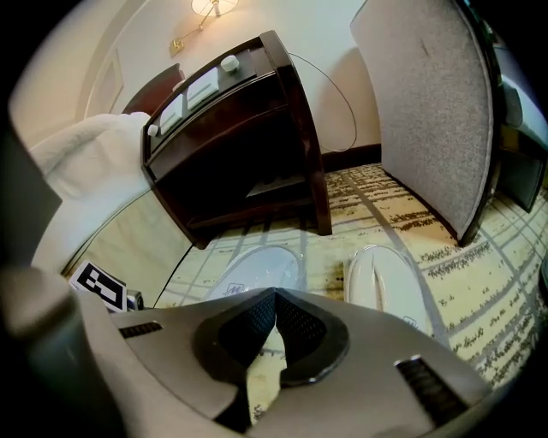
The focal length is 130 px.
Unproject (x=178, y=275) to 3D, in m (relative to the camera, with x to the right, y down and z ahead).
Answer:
(-0.351, 0.194, 0.387)

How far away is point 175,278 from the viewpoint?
378 millimetres

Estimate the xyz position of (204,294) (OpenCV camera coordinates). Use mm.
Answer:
(-188, 192, 293)

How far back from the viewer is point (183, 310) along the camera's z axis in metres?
0.055

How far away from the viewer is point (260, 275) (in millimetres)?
297

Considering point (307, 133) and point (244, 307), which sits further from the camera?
point (307, 133)

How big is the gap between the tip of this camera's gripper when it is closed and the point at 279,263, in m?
0.208

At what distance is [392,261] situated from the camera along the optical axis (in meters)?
0.153

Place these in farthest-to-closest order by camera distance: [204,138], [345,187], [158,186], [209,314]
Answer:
1. [345,187]
2. [158,186]
3. [204,138]
4. [209,314]

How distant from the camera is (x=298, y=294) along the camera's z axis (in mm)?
89

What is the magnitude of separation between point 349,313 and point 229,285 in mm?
304

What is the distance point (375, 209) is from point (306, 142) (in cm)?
29.8

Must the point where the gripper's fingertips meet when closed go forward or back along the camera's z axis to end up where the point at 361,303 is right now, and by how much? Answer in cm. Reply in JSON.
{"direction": "forward", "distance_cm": 2.9}

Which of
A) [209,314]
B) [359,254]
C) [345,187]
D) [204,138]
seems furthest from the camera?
[345,187]

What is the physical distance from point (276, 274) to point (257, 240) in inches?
5.81

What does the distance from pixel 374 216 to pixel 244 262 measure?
0.395m

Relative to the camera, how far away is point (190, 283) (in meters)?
0.341

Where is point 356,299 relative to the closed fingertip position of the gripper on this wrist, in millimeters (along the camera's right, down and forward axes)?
(117, 52, 36)

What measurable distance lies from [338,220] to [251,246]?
10.85 inches

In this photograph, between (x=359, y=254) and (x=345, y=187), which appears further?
(x=345, y=187)

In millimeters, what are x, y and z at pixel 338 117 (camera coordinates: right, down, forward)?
(332, -550, 525)

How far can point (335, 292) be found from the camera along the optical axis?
20.7 cm

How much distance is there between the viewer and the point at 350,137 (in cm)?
57.3

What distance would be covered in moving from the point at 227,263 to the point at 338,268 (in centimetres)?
30.3

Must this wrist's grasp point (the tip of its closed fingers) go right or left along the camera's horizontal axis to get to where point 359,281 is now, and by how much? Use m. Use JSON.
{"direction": "right", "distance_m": 0.129}

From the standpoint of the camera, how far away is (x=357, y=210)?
0.360m

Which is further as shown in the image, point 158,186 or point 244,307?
point 158,186
